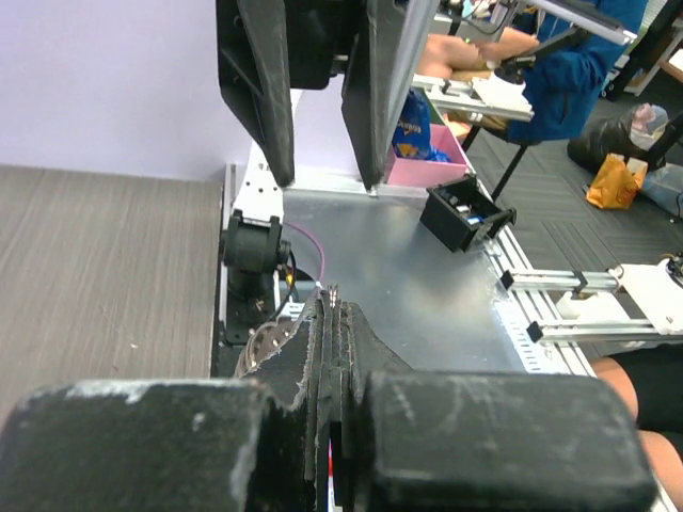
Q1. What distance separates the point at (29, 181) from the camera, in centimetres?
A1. 68.8 centimetres

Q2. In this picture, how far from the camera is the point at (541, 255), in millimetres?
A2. 2234 millimetres

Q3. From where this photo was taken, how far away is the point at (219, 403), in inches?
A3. 1.3 inches

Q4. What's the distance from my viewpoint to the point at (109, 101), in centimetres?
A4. 69.2 centimetres

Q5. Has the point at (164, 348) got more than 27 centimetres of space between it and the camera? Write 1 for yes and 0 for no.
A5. 1

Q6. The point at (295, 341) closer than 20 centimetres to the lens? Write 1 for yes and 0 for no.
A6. 1

